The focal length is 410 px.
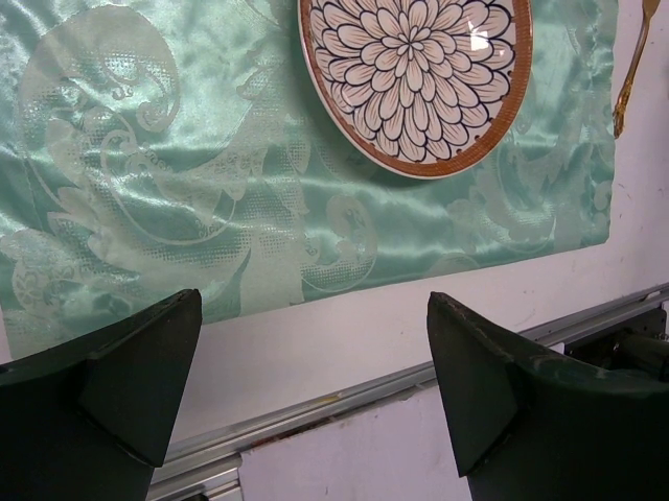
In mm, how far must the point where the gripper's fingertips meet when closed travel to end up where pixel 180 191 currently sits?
157

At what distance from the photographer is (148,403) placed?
10.8 centimetres

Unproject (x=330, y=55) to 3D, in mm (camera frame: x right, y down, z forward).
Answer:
(3, -139, 285)

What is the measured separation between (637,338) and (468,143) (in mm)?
358

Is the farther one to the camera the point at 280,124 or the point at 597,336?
the point at 597,336

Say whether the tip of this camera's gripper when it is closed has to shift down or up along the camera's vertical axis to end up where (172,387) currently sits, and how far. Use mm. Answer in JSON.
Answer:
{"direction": "down", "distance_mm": 24}

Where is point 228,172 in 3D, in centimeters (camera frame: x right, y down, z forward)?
(-6.6, -5.5, 27.7)

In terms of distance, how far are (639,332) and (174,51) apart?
61.1cm

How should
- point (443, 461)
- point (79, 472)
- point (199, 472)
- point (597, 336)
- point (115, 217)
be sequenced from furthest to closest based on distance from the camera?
point (597, 336)
point (443, 461)
point (199, 472)
point (115, 217)
point (79, 472)

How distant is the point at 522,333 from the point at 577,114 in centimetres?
23.7

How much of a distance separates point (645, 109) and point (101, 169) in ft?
1.860

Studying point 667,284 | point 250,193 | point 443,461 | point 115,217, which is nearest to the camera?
point 115,217

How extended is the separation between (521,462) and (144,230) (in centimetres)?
24.4

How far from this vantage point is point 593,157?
0.439m

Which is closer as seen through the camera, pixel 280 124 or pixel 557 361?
pixel 557 361

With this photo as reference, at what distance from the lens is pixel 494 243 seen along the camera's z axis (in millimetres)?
397

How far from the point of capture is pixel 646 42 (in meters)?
0.452

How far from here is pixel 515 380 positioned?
0.078 m

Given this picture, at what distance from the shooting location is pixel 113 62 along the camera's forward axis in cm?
23.8

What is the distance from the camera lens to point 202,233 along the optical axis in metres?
0.275

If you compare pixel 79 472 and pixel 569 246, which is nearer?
pixel 79 472

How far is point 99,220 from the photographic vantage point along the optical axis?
0.248 meters

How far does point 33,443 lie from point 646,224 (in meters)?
0.641

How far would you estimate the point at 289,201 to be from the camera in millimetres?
298

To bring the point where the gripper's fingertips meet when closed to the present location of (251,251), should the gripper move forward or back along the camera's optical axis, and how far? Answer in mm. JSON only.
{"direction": "forward", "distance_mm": 142}

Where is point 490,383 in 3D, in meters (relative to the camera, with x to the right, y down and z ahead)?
(0.036, 0.029, 0.091)

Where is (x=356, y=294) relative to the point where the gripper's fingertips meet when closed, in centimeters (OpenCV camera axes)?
(3.1, 1.7, 19.3)
